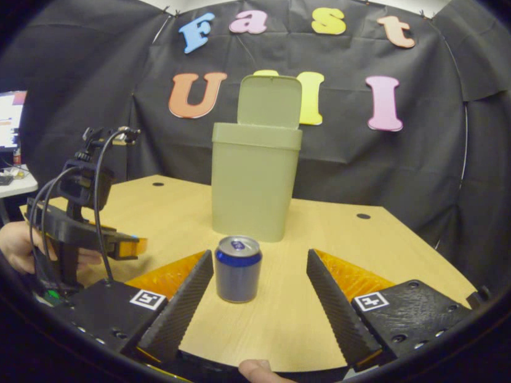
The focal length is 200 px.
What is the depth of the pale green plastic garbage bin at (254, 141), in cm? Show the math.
Physical size ≈ 18.3 cm
Edges: (212, 157), (297, 159)
Apparent size = sqrt((297 - 212)^2 + (159 - 157)^2) = 85 px
Depth = focal length * physical size / apparent size = 200 * 18.3 / 85 = 43.1 cm
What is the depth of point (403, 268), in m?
0.301
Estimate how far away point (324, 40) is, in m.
0.780
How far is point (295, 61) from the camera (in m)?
0.838
